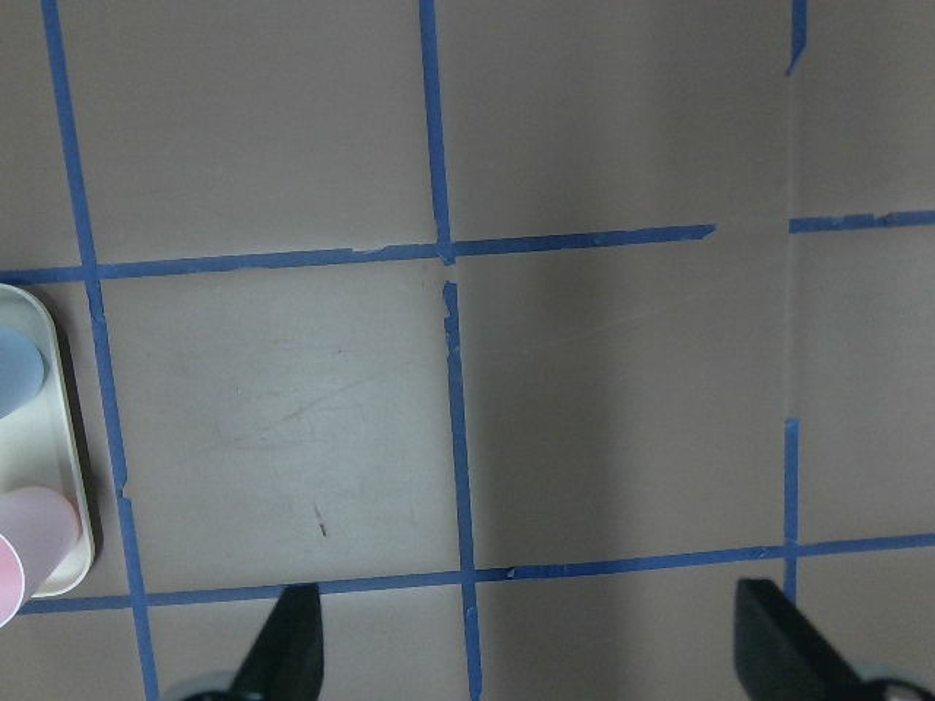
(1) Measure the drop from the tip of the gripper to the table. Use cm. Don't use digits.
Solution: thirty-two centimetres
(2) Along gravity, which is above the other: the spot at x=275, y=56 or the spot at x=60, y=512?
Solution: the spot at x=60, y=512
